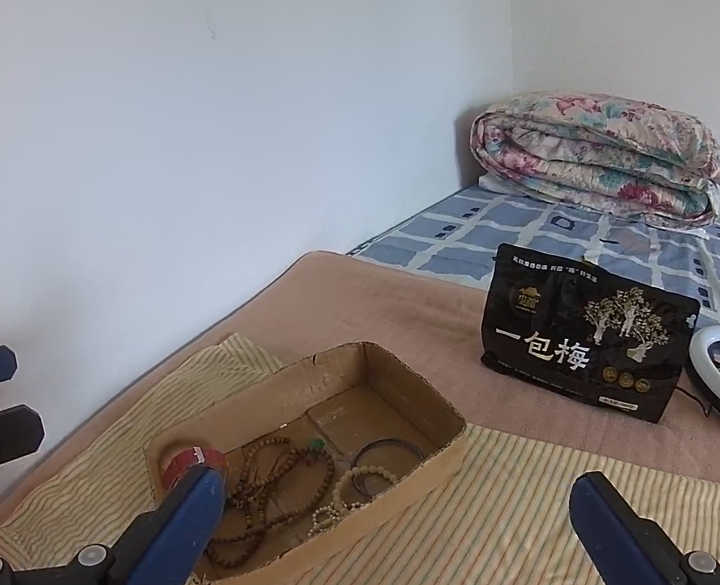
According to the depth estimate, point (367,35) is 741 mm from the camera.
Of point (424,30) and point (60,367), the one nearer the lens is point (60,367).
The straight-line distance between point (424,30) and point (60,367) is 1013 mm.
